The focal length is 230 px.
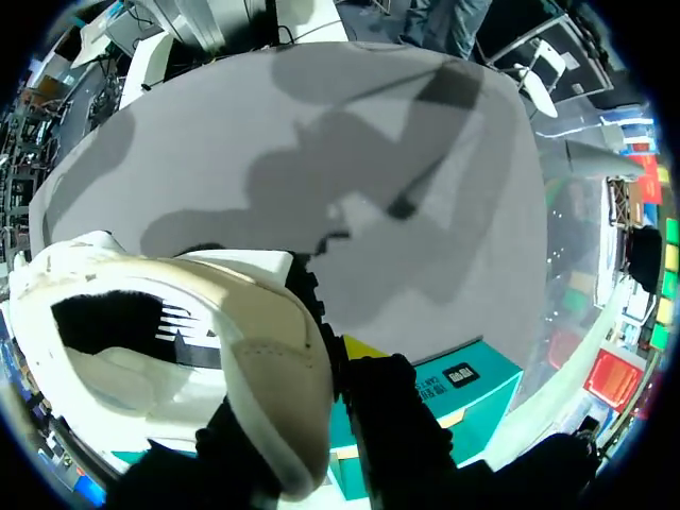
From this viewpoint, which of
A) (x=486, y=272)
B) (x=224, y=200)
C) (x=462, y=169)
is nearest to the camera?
(x=224, y=200)

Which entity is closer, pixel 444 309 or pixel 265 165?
pixel 265 165

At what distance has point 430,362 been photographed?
368 millimetres

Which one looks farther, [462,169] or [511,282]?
[511,282]

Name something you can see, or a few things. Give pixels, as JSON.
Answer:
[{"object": "heel collar", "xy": [267, 351]}]

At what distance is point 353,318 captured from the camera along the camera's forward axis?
345 millimetres

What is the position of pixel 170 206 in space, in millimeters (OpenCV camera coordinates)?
(-259, -76, 285)

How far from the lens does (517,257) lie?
0.38 m

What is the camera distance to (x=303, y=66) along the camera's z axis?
0.28 m

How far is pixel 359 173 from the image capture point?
0.32 m

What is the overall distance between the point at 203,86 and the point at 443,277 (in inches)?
21.22

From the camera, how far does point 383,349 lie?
1.179ft

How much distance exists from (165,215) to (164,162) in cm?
9.1

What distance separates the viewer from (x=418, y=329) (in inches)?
14.31

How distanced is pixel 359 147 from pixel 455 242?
0.23 m

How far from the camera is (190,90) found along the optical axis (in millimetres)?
254

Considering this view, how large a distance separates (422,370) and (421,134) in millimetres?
417

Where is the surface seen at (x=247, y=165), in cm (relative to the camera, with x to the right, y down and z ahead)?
(-12.5, -13.0, 29.4)
